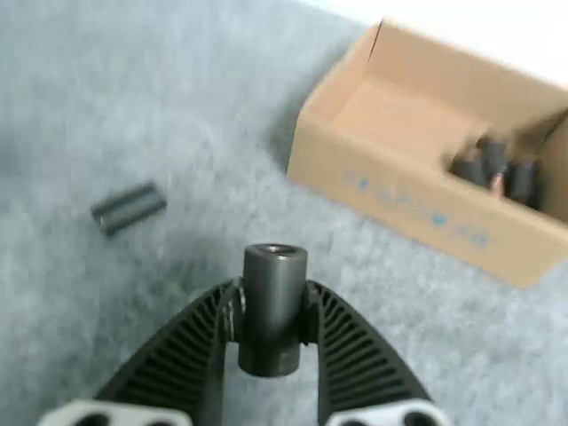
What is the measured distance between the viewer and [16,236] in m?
0.20

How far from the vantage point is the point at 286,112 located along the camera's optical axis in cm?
28.6

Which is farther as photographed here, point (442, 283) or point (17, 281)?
point (442, 283)

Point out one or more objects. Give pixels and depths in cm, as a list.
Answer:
- loose dark sleeve (129, 207): 20.4 cm

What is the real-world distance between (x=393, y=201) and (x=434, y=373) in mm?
88

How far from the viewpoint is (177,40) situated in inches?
12.55

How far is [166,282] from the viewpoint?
7.56 inches

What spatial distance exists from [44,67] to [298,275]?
0.872 ft

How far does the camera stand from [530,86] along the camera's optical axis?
28.5 cm

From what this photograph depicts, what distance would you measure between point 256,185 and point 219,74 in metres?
0.11

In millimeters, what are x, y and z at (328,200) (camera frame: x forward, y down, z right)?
(241, -8, 21)

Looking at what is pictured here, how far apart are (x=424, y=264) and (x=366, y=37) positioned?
0.551ft

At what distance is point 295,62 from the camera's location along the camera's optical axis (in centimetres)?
32.8

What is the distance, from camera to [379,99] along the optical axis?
0.31 meters

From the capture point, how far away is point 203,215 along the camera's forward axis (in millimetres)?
219

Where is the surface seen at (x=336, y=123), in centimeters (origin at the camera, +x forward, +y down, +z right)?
(28.5, -6.4, 3.0)

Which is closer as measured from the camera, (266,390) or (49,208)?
(266,390)

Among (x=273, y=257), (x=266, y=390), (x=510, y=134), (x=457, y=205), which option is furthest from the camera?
(x=510, y=134)
